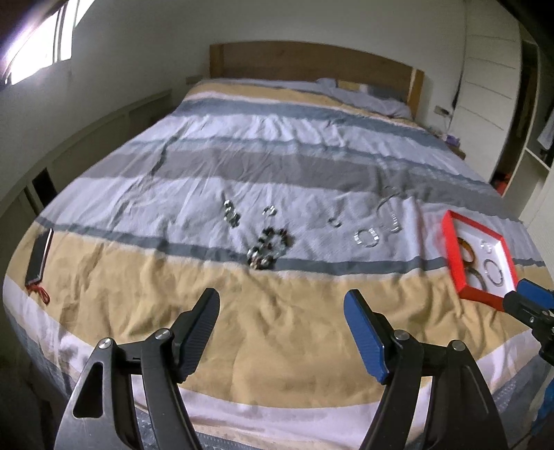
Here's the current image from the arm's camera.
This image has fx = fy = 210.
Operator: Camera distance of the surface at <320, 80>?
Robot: About 1.360 m from the camera.
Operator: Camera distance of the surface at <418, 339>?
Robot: About 0.205 m from the camera.
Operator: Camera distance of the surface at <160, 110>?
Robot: About 1.489 m from the camera.
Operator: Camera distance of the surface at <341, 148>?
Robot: About 0.607 m from the camera.
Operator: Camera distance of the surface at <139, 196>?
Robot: About 0.372 m from the camera.
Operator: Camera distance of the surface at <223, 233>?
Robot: About 0.325 m from the camera.
